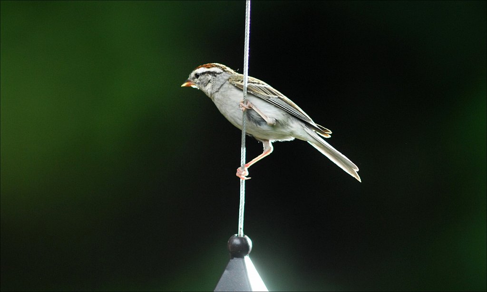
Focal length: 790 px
**So how far away from us is the chipping sparrow @ (263, 113) in this picture, in m? Round it. Leave out the unit.**
0.47

